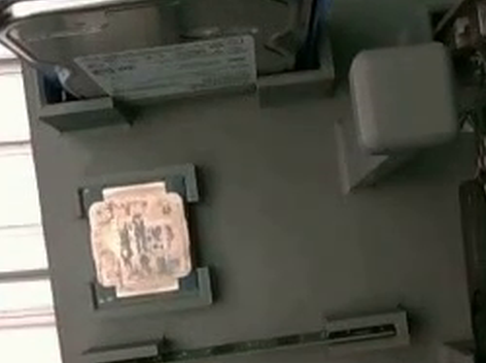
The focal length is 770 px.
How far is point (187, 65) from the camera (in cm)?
28.6
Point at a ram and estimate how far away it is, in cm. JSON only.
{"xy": [247, 346], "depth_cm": 35.2}
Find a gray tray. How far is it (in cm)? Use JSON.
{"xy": [288, 237], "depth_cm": 35.6}
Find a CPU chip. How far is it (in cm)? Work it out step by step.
Position in the image: (138, 241)
Opposite edges: (132, 185), (148, 296)
Apparent size = sqrt((148 - 132)^2 + (296 - 185)^2) = 112 px
True size ≈ 5.1 cm
Distance = focal length * true size / apparent size = 770 * 5.1 / 112 = 35.1 cm
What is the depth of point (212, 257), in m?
0.35
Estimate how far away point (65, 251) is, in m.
0.36
